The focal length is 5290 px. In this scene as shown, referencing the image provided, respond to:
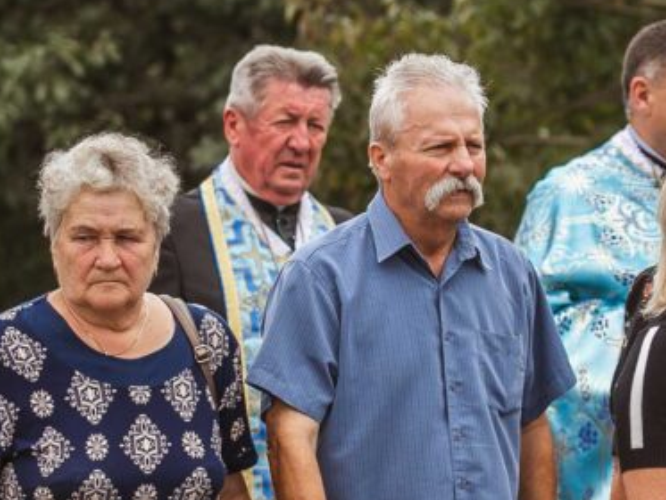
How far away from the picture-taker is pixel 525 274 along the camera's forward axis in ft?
39.3

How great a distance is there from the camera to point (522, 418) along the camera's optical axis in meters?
12.0

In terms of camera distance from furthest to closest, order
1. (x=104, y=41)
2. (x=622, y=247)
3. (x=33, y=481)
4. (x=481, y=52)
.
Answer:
(x=104, y=41) → (x=481, y=52) → (x=622, y=247) → (x=33, y=481)

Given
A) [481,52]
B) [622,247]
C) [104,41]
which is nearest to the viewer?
[622,247]

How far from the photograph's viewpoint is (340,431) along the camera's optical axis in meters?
11.3

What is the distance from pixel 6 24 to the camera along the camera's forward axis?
33.7m

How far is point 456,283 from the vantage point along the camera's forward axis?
11.6m

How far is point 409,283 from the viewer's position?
11522 millimetres

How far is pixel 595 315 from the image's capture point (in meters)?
13.2

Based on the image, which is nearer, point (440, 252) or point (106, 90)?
point (440, 252)

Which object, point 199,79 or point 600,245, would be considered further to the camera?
point 199,79

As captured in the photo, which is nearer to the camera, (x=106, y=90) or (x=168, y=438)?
(x=168, y=438)

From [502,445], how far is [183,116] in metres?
22.8

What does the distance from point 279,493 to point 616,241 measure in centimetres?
230

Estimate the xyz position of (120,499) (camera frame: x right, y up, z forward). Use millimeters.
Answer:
(-430, -504, 10711)

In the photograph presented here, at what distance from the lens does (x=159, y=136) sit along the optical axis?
34.2m

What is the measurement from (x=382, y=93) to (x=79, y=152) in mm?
857

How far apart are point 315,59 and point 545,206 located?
2.57 ft

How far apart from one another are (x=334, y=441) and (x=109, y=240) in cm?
73

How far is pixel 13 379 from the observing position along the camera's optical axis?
35.5 feet

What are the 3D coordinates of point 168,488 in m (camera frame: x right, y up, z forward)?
(-0.34, -0.49, 10.80)

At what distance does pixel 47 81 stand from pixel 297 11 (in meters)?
4.12

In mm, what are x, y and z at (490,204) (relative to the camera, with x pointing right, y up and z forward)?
(789, 229, 26555)
